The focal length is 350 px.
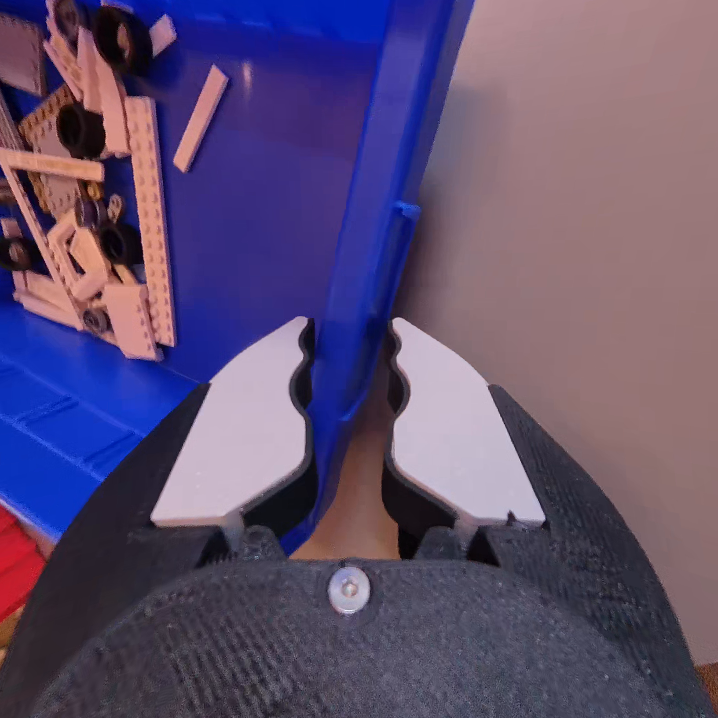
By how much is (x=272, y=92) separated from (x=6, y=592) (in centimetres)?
45.7

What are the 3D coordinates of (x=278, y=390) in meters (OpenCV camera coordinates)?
(-0.021, 0.008, 0.092)

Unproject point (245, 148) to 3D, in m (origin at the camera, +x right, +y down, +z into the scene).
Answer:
(-0.053, -0.099, 0.161)

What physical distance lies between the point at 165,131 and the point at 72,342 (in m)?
0.15

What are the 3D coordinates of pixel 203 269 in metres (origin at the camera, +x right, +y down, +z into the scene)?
(-0.086, -0.050, 0.193)

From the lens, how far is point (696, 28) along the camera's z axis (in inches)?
4.02

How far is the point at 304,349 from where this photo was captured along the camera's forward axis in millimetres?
112

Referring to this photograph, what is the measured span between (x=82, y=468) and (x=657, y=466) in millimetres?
246

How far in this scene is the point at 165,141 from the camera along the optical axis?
0.575 feet

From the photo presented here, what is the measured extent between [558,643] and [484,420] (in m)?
0.04

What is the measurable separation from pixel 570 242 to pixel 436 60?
78 mm

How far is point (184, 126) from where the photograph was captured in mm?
168

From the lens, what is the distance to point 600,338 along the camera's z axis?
5.43 inches

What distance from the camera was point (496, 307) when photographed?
0.484ft

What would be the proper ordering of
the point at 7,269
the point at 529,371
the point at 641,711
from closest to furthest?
the point at 641,711, the point at 529,371, the point at 7,269

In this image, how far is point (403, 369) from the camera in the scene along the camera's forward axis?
0.10 meters

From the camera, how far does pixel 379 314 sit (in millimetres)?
132

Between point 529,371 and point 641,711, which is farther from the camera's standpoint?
point 529,371

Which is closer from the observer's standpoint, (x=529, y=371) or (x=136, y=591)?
(x=136, y=591)

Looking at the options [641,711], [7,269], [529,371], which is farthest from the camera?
[7,269]

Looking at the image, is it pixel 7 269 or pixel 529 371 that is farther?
pixel 7 269

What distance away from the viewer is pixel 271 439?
0.08 m

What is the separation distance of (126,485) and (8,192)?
27.7 centimetres
